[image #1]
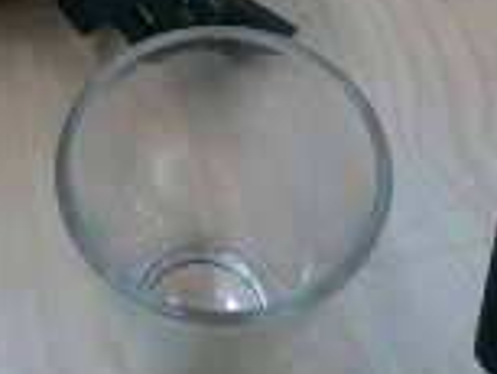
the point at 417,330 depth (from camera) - 24 centimeters.
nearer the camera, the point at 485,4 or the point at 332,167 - The point at 332,167.
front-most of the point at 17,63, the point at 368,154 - The point at 368,154.
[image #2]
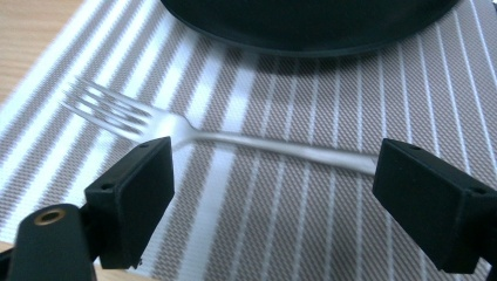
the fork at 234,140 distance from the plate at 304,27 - 9 centimeters.
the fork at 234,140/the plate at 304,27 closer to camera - The fork.
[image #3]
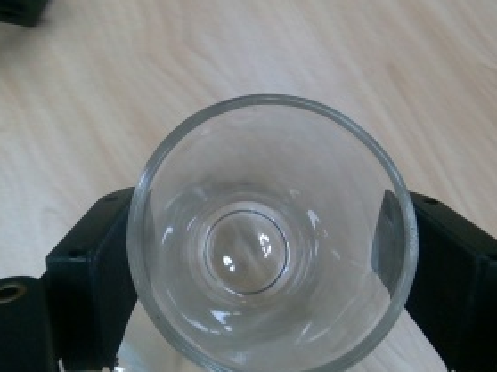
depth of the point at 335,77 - 25 centimeters.
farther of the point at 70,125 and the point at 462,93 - The point at 462,93.
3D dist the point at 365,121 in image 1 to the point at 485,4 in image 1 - 18 centimeters.
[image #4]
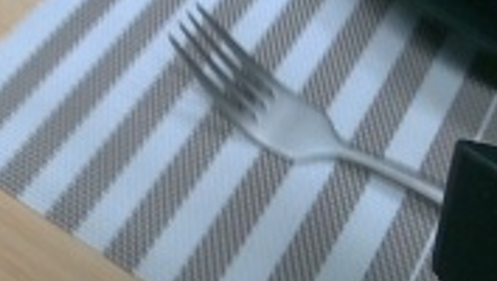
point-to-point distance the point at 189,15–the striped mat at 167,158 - 6 centimeters.
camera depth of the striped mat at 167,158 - 20 centimeters.
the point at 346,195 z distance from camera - 20 centimeters.
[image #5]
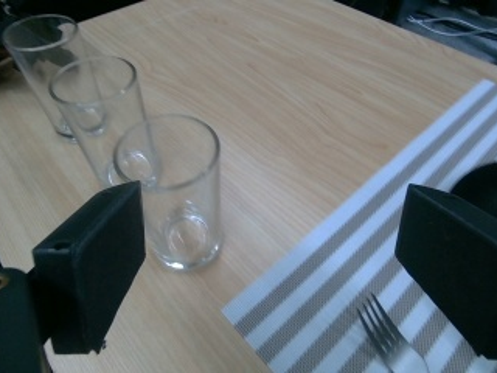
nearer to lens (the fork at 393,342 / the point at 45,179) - The fork at 393,342.
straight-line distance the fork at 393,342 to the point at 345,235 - 9 centimeters.
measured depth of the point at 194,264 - 26 centimeters.
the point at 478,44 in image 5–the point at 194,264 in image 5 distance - 203 centimeters.
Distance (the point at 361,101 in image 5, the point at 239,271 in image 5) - 26 centimeters.
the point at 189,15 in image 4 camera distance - 23 centimeters.
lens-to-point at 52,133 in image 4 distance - 20 centimeters.
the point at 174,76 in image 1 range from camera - 15 centimeters.
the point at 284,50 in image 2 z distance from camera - 13 centimeters.
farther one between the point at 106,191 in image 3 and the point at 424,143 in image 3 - The point at 424,143 in image 3.
